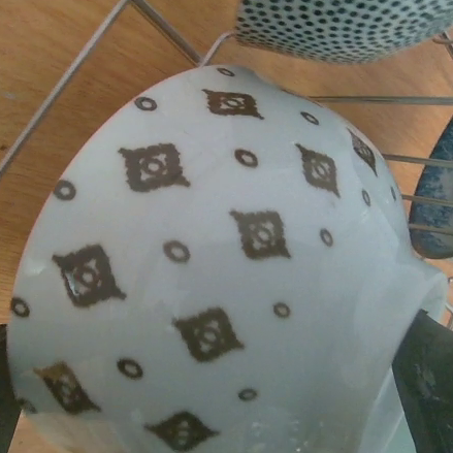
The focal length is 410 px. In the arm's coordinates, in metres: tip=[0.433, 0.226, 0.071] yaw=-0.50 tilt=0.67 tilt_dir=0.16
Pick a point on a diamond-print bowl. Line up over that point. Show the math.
Diamond-print bowl: pixel (222, 287)
Where the gripper would land: (211, 348)
Gap right in the picture ≈ -0.013 m, after correcting for the viewing angle (in raw pixels, the point is right of the landing spot)
Gap up in the picture ≈ 0.021 m
Picture right, in the arm's axes = (cos(yaw), sin(yaw)) = (cos(-0.50), sin(-0.50)) = (0.878, -0.479)
Picture up, in the arm's axes = (-sin(yaw), cos(yaw)) = (0.479, 0.878)
Move = gap right × picture right + gap up × picture up = -0.013 × (0.878, -0.479) + 0.021 × (0.479, 0.878) = (-0.001, 0.025) m
Goal = tip + move = (0.433, 0.226) + (-0.001, 0.025) = (0.432, 0.251) m
Length of the move = √((-0.001)² + 0.025²) = 0.025 m
Lined up before moving (within 0.02 m)? 0.025 ≥ 0.02, so no
